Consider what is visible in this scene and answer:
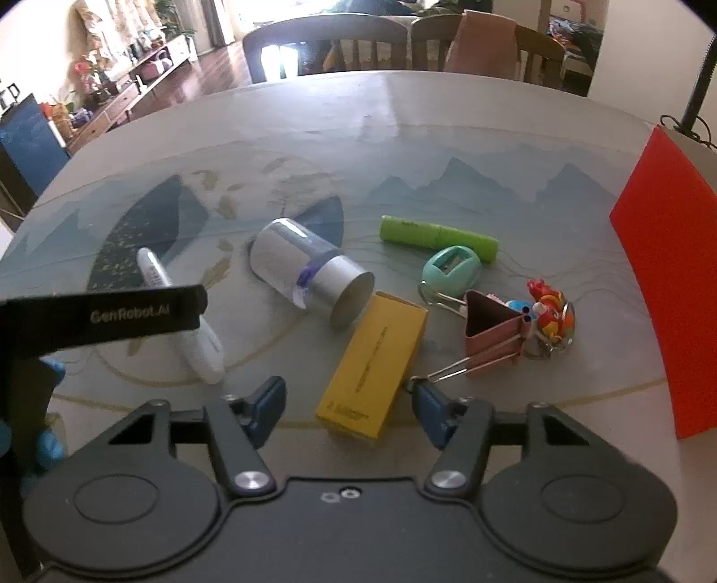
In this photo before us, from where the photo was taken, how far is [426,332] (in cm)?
18.6

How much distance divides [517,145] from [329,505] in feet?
1.140

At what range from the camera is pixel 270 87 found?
1.274 feet

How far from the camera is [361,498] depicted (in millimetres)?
53

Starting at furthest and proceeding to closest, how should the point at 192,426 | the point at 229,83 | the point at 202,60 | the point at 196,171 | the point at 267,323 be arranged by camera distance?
the point at 202,60
the point at 229,83
the point at 196,171
the point at 267,323
the point at 192,426

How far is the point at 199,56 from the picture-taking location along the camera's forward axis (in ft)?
9.868

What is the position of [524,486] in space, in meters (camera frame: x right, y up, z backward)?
(0.033, -0.035, -0.051)

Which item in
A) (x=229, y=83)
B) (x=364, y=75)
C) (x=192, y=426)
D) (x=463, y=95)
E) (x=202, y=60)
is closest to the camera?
(x=192, y=426)

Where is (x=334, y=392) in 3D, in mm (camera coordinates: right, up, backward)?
(-7, -38, -143)

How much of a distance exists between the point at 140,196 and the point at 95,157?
23.3 centimetres

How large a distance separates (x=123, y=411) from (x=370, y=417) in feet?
0.530

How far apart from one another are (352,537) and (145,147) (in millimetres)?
475

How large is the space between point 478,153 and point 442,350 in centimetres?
20.4

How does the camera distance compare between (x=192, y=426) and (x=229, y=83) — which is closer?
(x=192, y=426)

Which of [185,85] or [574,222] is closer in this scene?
[574,222]

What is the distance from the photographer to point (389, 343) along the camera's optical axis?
153mm

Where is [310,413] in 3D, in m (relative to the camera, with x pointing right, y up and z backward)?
(-0.021, -0.056, -0.168)

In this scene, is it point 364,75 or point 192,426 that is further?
point 364,75

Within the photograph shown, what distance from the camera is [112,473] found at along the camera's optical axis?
0.048 m

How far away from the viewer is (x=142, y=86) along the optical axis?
2130 millimetres

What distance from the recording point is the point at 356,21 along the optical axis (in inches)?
23.28

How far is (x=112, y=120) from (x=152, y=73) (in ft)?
2.927

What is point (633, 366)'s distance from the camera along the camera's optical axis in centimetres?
15.9
